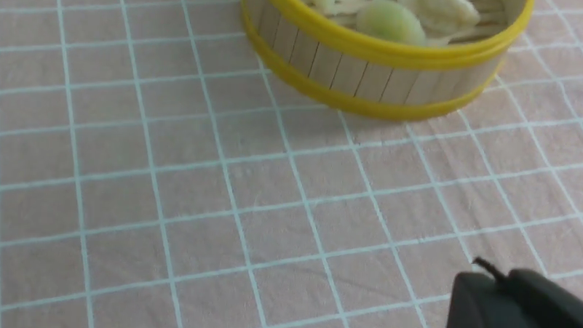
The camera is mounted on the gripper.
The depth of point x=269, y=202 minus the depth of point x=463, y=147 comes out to -7 cm.
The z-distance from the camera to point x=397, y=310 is 41 cm.
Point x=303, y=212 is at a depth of 44 cm.
